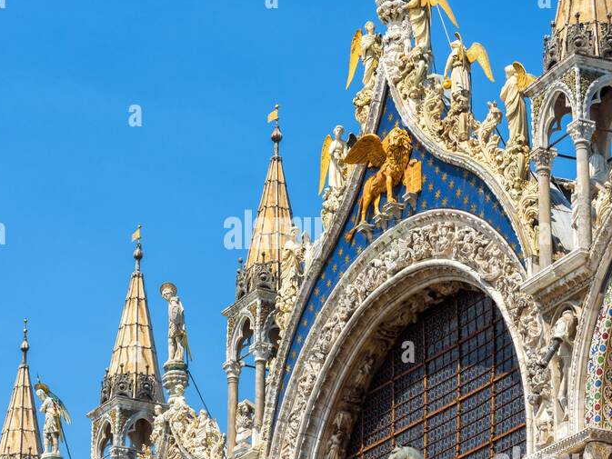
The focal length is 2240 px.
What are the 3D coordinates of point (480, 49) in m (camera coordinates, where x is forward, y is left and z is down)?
(36.33, -2.82, -2.91)

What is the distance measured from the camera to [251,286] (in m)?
40.9

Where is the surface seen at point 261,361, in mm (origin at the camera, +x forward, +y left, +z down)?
(39889, 793, 2348)

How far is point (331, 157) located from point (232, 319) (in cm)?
396

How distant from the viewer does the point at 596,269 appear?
31.1 metres

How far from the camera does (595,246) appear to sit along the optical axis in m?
31.1

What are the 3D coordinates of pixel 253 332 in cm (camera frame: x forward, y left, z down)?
(4043, 95, 185)

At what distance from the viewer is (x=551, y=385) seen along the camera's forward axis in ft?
104

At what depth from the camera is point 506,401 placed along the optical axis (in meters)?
34.0

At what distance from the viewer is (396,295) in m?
36.5

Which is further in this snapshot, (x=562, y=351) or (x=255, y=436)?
(x=255, y=436)

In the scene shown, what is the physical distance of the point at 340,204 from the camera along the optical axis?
3844cm

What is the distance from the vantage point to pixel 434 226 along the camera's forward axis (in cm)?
3557

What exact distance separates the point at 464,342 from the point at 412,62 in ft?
16.1

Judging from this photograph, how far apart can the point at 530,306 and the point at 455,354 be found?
3052 mm

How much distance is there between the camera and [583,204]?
104 feet

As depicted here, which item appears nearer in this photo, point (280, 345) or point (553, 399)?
point (553, 399)

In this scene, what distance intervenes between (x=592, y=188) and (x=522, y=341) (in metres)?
2.52

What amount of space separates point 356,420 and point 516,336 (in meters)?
5.81

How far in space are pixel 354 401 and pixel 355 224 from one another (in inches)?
118

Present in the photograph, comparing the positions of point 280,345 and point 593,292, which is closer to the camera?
point 593,292
